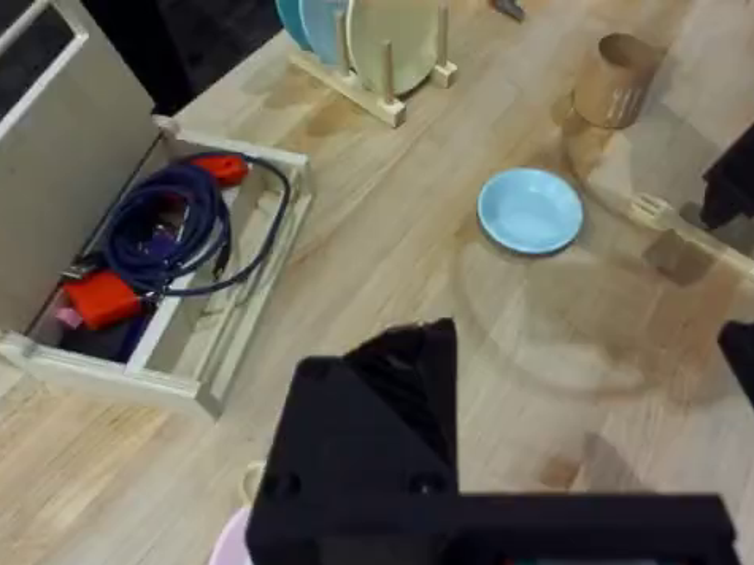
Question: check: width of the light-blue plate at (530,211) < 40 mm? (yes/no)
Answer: no

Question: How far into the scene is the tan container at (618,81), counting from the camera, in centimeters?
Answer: around 45.8 cm

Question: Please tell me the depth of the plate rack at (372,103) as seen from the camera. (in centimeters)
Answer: around 47.6 cm

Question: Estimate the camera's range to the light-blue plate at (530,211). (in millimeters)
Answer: around 442 mm

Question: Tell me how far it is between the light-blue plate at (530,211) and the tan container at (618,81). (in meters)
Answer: around 0.128 m

